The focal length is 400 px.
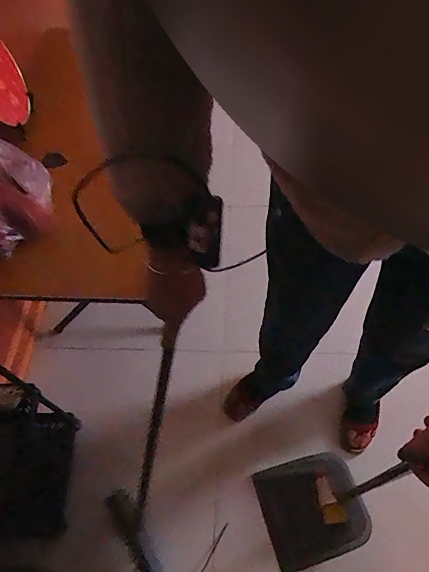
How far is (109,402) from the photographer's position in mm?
1169

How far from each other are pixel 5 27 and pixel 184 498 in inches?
51.13

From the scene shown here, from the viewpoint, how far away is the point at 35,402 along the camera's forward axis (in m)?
0.884

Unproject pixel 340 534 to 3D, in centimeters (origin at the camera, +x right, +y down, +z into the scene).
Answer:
(29.3, 57.8, 87.0)

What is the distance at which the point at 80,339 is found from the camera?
4.084 ft

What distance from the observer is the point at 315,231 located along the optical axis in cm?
50.2

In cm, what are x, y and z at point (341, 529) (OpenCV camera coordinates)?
(29.6, 56.8, 87.5)

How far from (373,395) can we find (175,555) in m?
0.624

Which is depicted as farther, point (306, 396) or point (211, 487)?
point (306, 396)

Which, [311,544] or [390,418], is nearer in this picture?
[311,544]

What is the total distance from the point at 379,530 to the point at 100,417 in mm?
792

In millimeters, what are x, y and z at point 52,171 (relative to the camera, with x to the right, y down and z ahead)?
(-374, -261, 961)

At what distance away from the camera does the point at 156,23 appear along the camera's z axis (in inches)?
13.17

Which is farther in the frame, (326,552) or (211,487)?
(211,487)

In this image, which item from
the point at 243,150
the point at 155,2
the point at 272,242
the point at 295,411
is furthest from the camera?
the point at 295,411

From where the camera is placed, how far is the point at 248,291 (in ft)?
4.181

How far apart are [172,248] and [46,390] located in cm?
87.2

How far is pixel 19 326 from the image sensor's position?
1141 millimetres

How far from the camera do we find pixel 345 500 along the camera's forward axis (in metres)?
0.901

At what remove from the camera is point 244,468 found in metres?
1.020

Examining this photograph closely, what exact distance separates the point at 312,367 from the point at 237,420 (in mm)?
259

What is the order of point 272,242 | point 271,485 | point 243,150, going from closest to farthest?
point 272,242, point 243,150, point 271,485

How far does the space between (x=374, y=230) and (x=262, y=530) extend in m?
0.808
